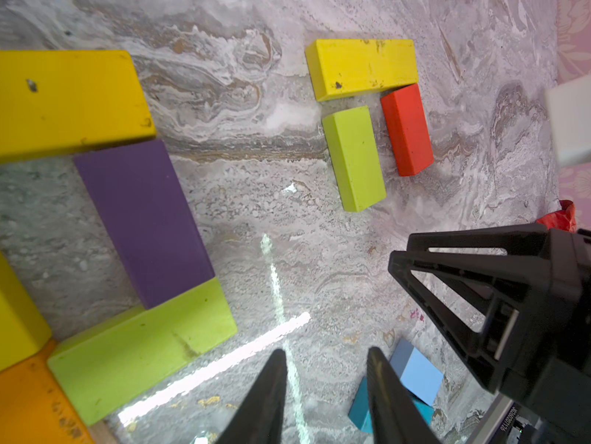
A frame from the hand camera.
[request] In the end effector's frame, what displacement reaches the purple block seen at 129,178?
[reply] Left 3.0 inches, up 2.3 inches, forward 1.2 inches.
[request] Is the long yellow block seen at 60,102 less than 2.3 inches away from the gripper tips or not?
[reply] No.
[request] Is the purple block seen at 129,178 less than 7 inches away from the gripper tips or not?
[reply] Yes.
